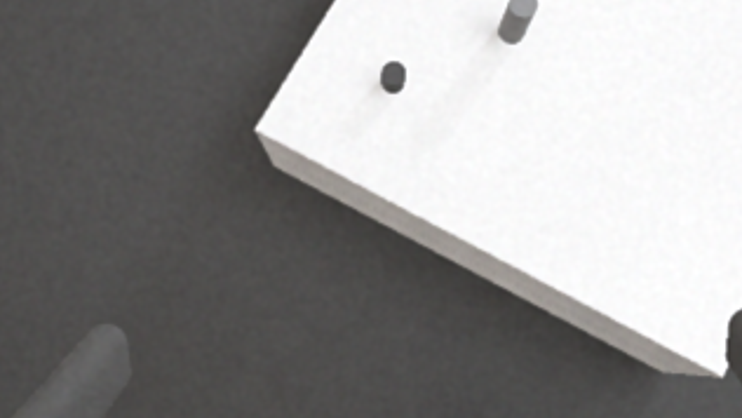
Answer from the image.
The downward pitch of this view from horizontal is 80°.
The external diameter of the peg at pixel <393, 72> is 0.3 inches.
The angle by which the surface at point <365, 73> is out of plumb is 90°.
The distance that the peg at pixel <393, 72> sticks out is 0.3 inches.
